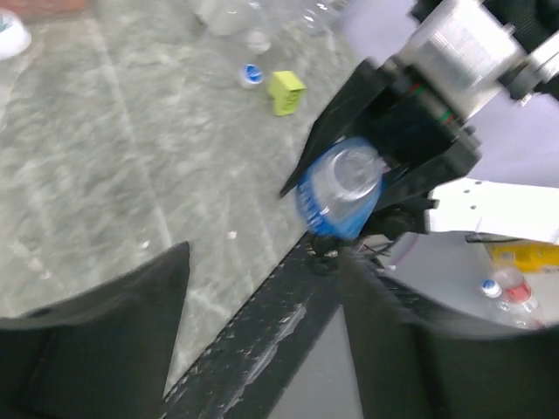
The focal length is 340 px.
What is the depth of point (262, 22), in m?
0.514
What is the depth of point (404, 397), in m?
0.071
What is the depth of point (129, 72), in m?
0.391
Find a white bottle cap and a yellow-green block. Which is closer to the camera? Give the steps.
White bottle cap: pixel (14, 35), depth ≈ 32.6 cm
Yellow-green block: pixel (286, 87), depth ≈ 47.1 cm
Comparison: 32.6 < 47.1
Closer to the camera: white bottle cap
